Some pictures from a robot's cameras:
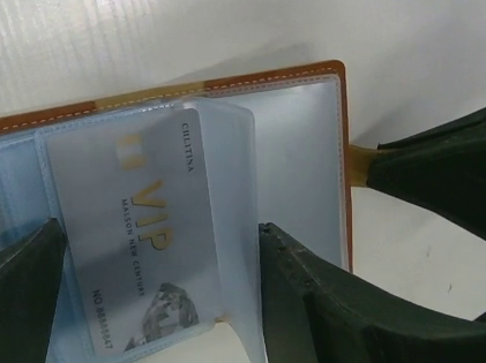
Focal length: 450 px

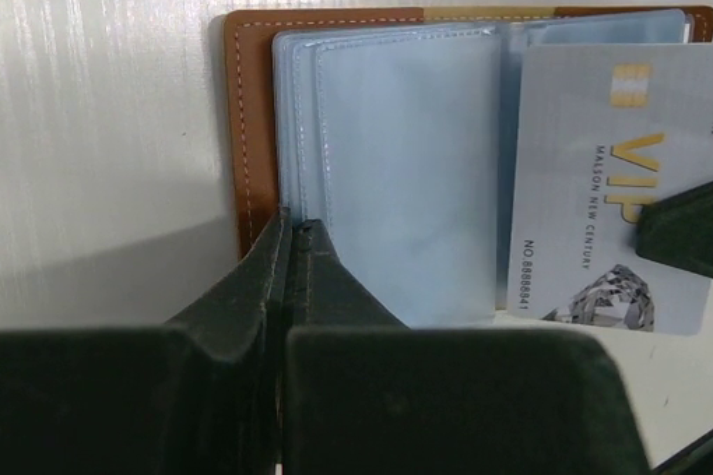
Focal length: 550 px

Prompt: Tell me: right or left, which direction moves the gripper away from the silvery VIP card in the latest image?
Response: Left

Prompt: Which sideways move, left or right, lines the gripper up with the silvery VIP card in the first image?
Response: Left

